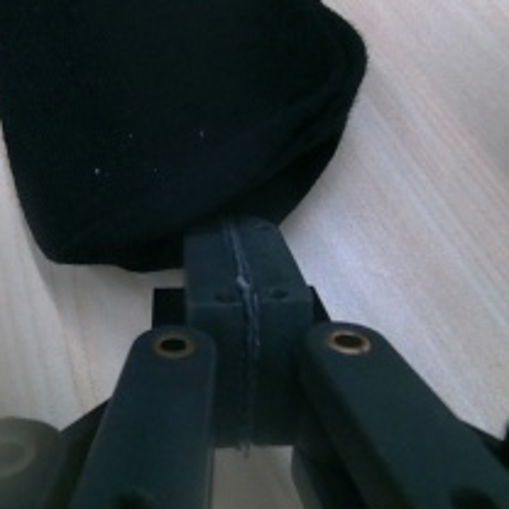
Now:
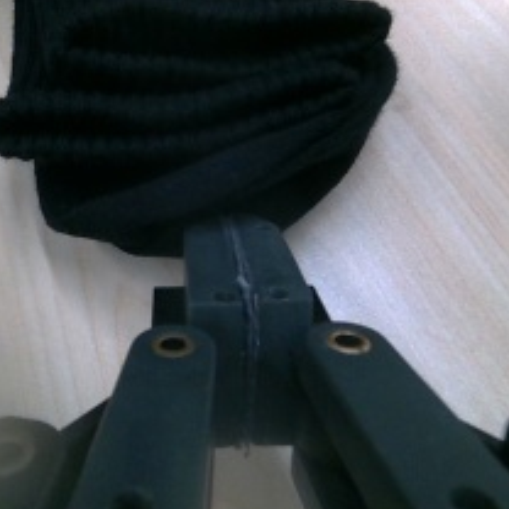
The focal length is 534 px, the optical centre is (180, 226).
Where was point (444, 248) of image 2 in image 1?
[385, 193]
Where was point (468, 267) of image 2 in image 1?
[407, 210]
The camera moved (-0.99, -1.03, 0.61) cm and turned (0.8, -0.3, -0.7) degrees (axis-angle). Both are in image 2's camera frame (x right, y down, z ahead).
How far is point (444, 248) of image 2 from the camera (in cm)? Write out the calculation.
Match in image 1: (385, 193)
Lens distortion: small
Corrected for the turn = (385, 193) rotated by (-0.8, 0.3, 0.7) degrees = (388, 203)
Shift in x = 388 - 444 = -56 px
Pixels from centre = 388 - 180 = 208 px
Depth = (focal length · move right - pixels from centre · move ahead) / shift = (534 · (-0.99) - 208 · 0.61) / (-56) = (-528.66 - 126.88) / (-56) = -655.54 / (-56) = 11.7 cm
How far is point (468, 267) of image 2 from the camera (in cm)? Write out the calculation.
Match in image 1: (407, 210)
Lens distortion: small
Corrected for the turn = (407, 210) rotated by (-0.8, 0.3, 0.7) degrees = (410, 220)
Shift in x = 410 - 468 = -58 px
Pixels from centre = 410 - 180 = 230 px
Depth = (focal length · move right - pixels from centre · move ahead) / shift = (534 · (-0.99) - 230 · 0.61) / (-58) = (-528.66 - 140.3) / (-58) = -668.96 / (-58) = 11.5 cm
